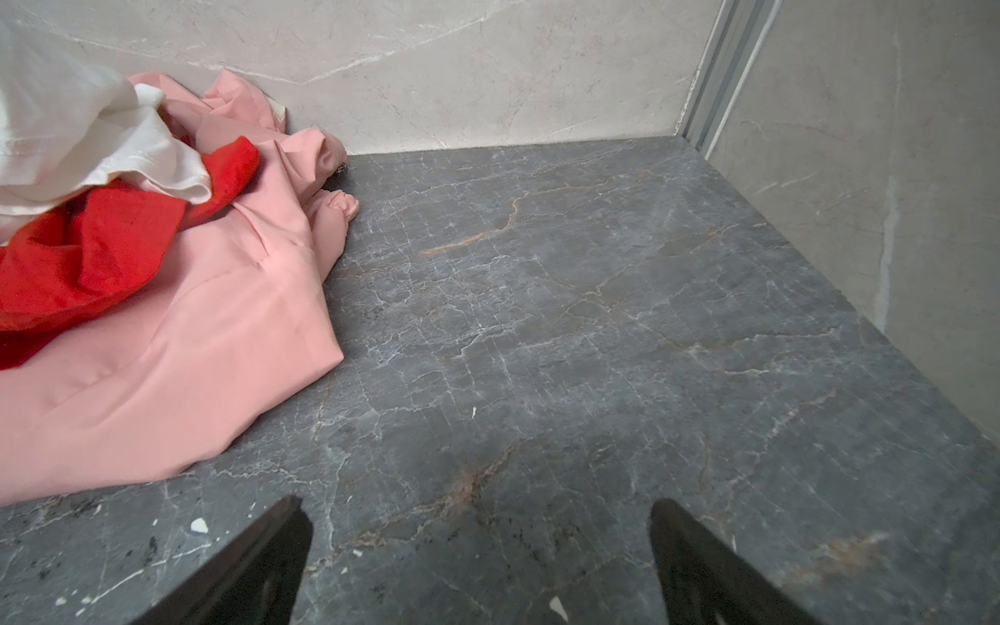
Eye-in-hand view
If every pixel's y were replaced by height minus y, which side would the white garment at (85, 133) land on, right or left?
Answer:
left
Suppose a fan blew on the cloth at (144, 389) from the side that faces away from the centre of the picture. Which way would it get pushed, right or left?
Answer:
right
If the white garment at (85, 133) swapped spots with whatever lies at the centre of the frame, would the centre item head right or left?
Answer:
left
